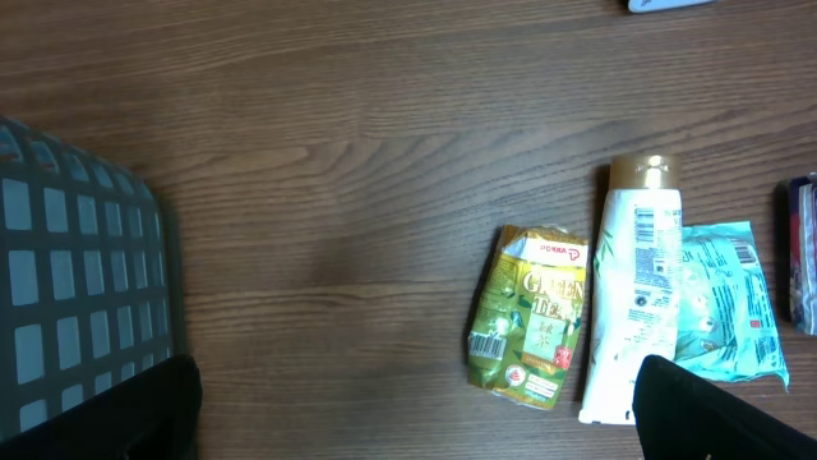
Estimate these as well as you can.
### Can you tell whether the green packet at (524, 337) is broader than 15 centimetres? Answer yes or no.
No.

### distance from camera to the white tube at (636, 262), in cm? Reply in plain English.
It's about 30.9 centimetres away.

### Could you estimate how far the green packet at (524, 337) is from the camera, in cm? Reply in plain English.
31.0 centimetres.

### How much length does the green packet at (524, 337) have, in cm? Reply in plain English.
Around 12.9 centimetres long.

